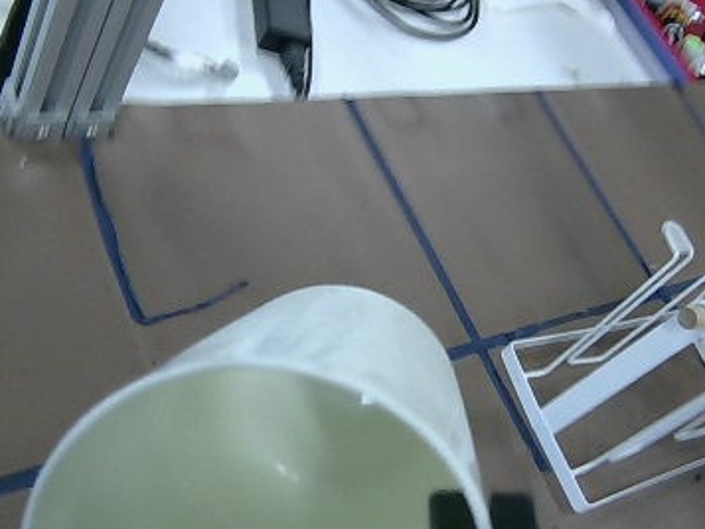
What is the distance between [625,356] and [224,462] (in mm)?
425

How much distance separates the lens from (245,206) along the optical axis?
2.139 feet

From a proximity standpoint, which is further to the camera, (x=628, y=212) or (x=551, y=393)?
(x=628, y=212)

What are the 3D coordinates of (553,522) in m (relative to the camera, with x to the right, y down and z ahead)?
(0.138, 0.177, 0.628)

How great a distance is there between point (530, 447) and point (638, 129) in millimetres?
444

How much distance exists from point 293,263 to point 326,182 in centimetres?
8.5

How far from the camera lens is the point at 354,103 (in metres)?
0.761

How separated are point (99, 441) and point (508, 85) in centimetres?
89.7

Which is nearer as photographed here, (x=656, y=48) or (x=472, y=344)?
(x=472, y=344)

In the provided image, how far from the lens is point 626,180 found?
0.891 metres

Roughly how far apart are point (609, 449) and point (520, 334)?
0.355 ft

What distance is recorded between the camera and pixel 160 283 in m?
0.587

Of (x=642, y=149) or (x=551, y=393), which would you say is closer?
(x=551, y=393)

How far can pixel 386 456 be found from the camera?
8.73 inches

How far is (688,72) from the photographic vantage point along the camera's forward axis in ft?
3.856

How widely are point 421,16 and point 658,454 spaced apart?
0.543 m

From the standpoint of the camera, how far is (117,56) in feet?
1.833

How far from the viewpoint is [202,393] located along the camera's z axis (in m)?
0.219

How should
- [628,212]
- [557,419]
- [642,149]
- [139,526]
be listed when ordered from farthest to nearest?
[642,149] → [628,212] → [557,419] → [139,526]

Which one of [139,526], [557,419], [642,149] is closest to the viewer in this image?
[139,526]

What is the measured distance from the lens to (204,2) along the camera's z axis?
0.855 m

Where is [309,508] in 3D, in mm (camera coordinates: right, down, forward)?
(-10, 57, 220)

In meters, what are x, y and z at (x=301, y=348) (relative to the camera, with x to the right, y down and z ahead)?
(-0.009, 0.015, 0.168)
